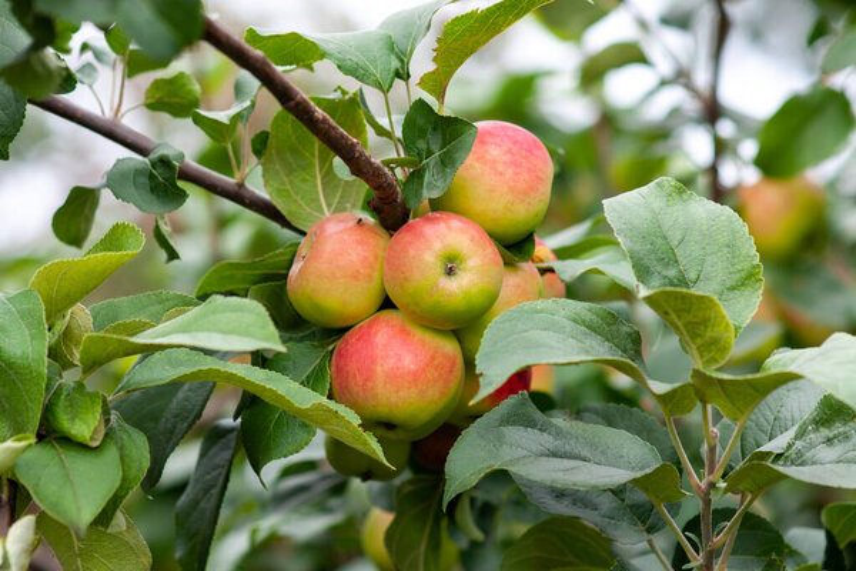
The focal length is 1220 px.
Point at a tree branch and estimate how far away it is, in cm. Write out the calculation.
Position in the image: (184, 167)
Edges: (30, 102), (301, 233)
Span in the image = sqrt((301 - 30)^2 + (233 - 102)^2) = 301 px
Actual span: about 17.3 cm
Distance from the camera = focal length * actual span / span in the image = 1220 * 17.3 / 301 = 70.1 cm
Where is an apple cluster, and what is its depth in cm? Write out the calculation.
Position in the image: (427, 299)
Edges: (338, 470), (518, 127)
Span in the image = sqrt((518 - 338)^2 + (470 - 127)^2) = 387 px
Actual span: about 19.8 cm
Distance from the camera = focal length * actual span / span in the image = 1220 * 19.8 / 387 = 62.4 cm
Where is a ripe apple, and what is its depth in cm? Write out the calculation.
Position in the image: (398, 376)
Edges: (335, 349), (457, 400)
Span in the image = sqrt((457 - 335)^2 + (400 - 349)^2) = 132 px
Actual span: about 6.6 cm
Distance from the camera = focal length * actual span / span in the image = 1220 * 6.6 / 132 = 61.0 cm
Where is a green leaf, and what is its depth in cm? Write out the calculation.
Position in the image: (260, 388)
Edges: (140, 363), (377, 443)
Span in the image = sqrt((377 - 140)^2 + (443 - 363)^2) = 250 px
Actual span: about 11.2 cm
Distance from the camera = focal length * actual span / span in the image = 1220 * 11.2 / 250 = 54.7 cm
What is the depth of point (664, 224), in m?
0.56
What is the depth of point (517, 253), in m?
0.65
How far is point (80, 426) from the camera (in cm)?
53.7
